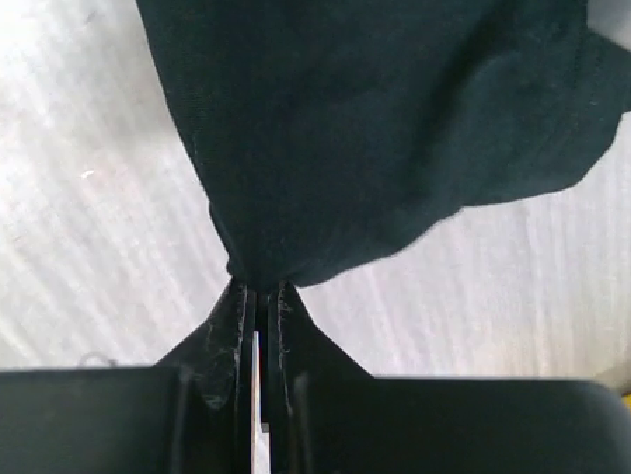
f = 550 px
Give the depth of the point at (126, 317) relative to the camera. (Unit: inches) 9.3 inches.
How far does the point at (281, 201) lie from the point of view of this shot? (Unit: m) I'd say 0.224 meters.
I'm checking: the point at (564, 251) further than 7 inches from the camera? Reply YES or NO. YES
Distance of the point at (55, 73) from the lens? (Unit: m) It's roughly 0.180 meters from the lens.
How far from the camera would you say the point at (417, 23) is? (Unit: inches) Around 8.3 inches.
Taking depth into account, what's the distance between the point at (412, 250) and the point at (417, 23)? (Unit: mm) They're about 103 millimeters apart.
